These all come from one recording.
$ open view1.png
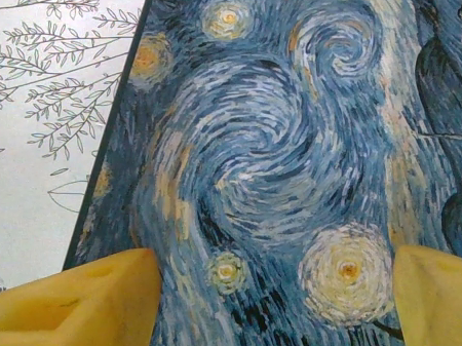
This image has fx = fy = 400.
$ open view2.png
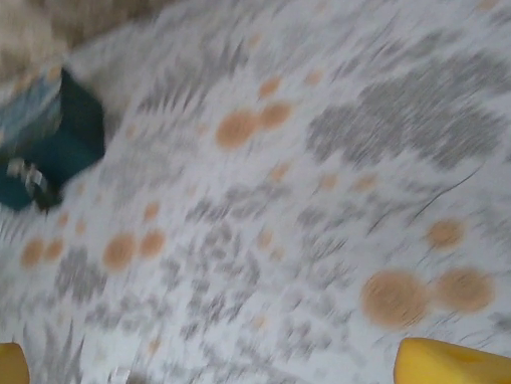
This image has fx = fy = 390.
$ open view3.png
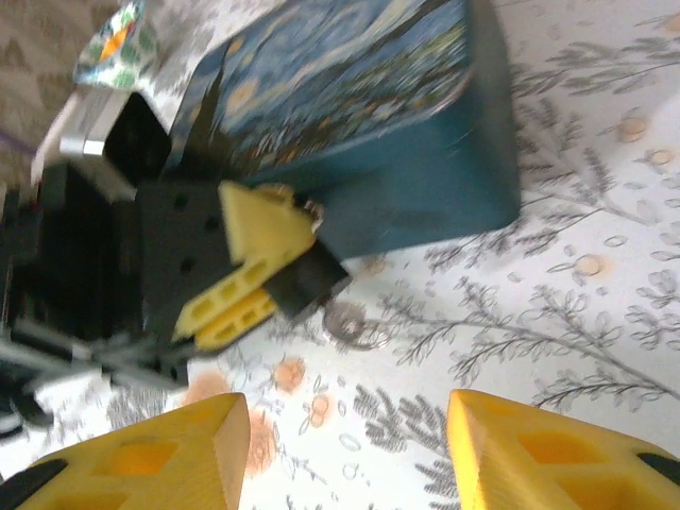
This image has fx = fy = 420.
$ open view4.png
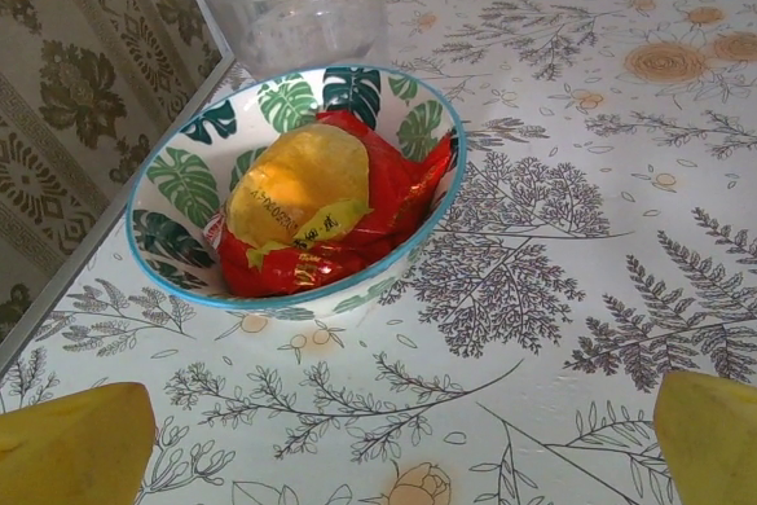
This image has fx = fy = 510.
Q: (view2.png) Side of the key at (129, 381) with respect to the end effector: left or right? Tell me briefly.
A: My answer: left.
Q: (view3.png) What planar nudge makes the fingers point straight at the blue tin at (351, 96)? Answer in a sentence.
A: Go 0.2 cm to the right and 5.9 cm up.
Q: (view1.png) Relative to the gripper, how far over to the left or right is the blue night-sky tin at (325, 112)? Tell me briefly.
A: 2.6 cm to the right, roughly.
